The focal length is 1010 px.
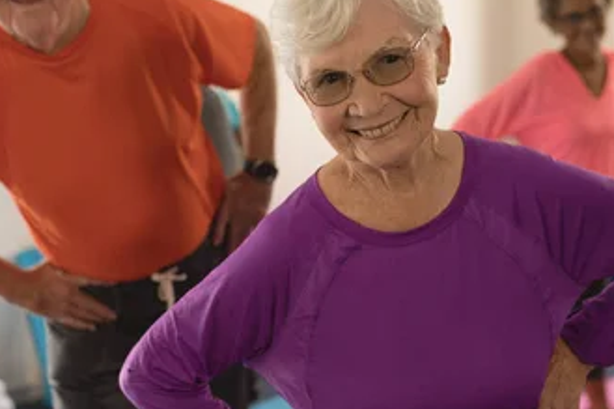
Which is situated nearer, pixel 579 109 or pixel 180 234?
pixel 180 234

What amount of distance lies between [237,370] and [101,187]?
483mm

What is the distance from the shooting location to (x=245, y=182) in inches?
82.0

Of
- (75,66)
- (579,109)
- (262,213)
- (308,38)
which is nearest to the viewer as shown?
(308,38)

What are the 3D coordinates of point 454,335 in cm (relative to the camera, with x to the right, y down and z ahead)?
(17, 15, 117)

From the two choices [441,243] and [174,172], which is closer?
[441,243]

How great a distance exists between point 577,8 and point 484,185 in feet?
7.08

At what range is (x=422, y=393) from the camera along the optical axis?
1165 mm

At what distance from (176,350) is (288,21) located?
1.34ft

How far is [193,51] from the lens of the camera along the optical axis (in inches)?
76.5

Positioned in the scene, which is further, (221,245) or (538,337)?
(221,245)

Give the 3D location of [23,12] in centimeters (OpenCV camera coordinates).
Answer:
(-49, -34, 173)

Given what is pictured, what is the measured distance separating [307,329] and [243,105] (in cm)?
103

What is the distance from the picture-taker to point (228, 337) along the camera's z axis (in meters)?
1.18

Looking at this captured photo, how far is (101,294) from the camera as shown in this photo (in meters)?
1.91

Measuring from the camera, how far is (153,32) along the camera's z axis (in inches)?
73.0

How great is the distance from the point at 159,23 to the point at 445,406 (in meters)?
1.00

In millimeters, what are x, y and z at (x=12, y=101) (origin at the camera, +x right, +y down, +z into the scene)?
(-527, -184, 1775)

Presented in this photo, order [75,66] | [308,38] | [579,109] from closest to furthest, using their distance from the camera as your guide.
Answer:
[308,38]
[75,66]
[579,109]

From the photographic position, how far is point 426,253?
117cm

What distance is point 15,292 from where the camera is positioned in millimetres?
1908

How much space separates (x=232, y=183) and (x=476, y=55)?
439 cm

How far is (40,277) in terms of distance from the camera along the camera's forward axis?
189 centimetres
